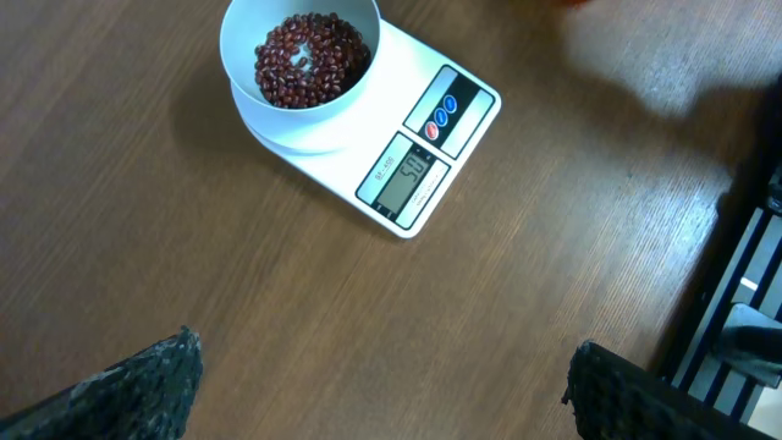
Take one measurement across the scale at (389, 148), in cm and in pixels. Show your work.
Actual span ≈ 15.2 cm
Edge pixels: (312, 177), (407, 35)
Apparent span = sqrt((407 - 312)^2 + (177 - 35)^2) = 171 px
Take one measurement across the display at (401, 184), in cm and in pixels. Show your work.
Actual span ≈ 5.0 cm
Edge pixels: (387, 207), (419, 158)
Apparent span = sqrt((419 - 387)^2 + (207 - 158)^2) = 59 px
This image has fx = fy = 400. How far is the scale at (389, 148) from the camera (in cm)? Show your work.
Distance = focal length * actual span / apparent span = 400 * 15.2 / 171 = 35.6 cm
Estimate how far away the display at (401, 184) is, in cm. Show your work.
Distance = focal length * actual span / apparent span = 400 * 5.0 / 59 = 33.9 cm
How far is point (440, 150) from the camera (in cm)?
34.1
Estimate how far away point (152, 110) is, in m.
0.38
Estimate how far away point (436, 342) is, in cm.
33.3
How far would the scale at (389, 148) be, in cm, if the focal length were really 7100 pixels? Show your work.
Distance = focal length * actual span / apparent span = 7100 * 15.2 / 171 = 631.1 cm
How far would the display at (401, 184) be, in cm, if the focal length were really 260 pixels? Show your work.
Distance = focal length * actual span / apparent span = 260 * 5.0 / 59 = 22.0 cm
